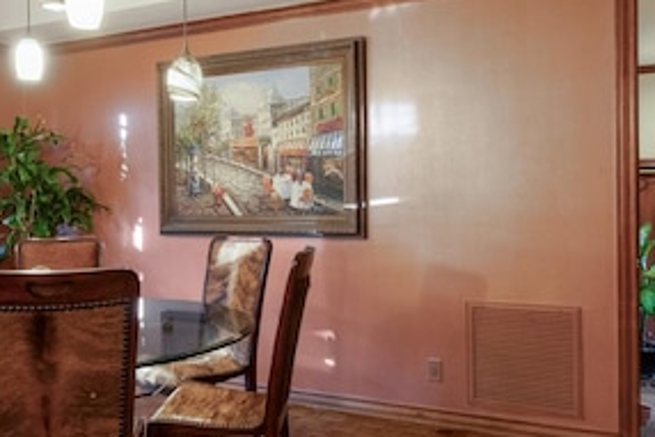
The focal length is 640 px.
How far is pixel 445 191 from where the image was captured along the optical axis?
362 cm

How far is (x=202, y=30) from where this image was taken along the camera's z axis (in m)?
4.17

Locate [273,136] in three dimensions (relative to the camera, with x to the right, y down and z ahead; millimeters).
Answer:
(-350, -519, 3979)

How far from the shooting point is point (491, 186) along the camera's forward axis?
3.52 m

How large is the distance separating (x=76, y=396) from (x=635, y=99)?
2.87 m

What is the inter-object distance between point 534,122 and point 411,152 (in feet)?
2.23

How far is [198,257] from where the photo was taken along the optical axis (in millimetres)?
4269

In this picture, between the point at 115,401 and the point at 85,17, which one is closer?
the point at 115,401

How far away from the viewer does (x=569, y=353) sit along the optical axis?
3.37 meters

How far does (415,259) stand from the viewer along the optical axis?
12.2ft

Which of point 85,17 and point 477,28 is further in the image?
point 477,28

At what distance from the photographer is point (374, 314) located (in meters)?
3.80

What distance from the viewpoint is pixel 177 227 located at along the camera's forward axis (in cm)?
430

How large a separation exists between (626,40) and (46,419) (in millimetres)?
3061

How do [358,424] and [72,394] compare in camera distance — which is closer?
[72,394]

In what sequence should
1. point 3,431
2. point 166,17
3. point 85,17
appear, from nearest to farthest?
1. point 3,431
2. point 85,17
3. point 166,17

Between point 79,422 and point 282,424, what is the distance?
912 millimetres

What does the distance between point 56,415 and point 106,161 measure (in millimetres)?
3162

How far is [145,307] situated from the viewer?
2.98m

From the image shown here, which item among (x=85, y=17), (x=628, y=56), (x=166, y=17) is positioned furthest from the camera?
(x=166, y=17)

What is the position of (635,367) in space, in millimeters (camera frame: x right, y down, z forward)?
(1519, 739, 3286)

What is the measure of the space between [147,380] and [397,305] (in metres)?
1.57

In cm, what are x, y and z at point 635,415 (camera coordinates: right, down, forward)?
(151, 97, 327)
